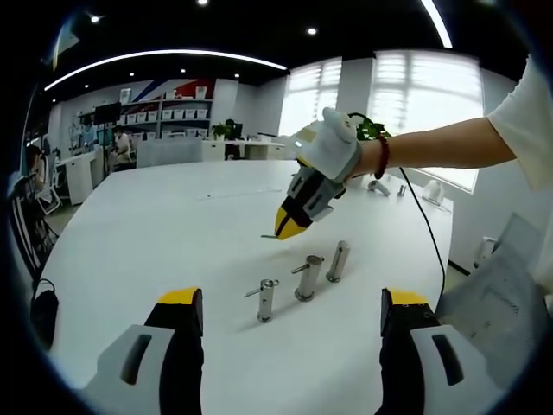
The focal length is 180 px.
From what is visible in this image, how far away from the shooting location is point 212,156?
2.659 m

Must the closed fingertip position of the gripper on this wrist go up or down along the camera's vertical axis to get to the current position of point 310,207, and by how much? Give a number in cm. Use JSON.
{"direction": "up", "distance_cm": 6.4}

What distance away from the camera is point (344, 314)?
0.673 ft

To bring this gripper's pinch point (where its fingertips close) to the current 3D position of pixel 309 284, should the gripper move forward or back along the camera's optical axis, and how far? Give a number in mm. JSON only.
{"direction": "forward", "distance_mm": 100}

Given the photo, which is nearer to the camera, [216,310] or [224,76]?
[216,310]

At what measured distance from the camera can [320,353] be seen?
0.151m

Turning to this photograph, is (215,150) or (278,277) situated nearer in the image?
(278,277)

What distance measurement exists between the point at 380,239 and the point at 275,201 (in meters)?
0.315

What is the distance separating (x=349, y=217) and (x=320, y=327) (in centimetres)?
37.2

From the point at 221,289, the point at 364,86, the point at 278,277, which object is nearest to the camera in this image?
the point at 221,289

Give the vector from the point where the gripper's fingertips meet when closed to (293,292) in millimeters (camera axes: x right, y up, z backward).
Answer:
(3, -54, -120)

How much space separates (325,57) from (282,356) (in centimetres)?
416.2

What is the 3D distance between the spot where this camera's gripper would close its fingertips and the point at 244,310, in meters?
0.116

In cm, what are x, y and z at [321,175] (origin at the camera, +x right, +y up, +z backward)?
(4.6, 4.9, -25.1)

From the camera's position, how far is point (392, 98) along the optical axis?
1907mm

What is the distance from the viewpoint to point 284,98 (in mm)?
3808

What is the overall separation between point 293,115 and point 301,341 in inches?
165.67

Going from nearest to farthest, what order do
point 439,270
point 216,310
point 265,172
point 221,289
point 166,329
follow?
point 166,329 → point 216,310 → point 221,289 → point 439,270 → point 265,172

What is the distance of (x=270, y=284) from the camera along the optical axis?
0.165 meters

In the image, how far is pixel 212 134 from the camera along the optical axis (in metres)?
3.039

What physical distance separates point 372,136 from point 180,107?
5058 millimetres

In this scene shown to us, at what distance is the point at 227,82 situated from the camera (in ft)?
13.654

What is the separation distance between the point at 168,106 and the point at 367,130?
5.107 meters

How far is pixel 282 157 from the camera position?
3438mm

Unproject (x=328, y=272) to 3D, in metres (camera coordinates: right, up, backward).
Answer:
(0.062, -0.096, -0.269)

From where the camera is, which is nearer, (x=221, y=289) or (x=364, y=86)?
(x=221, y=289)

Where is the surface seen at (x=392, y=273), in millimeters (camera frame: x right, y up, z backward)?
(195, -117, -289)
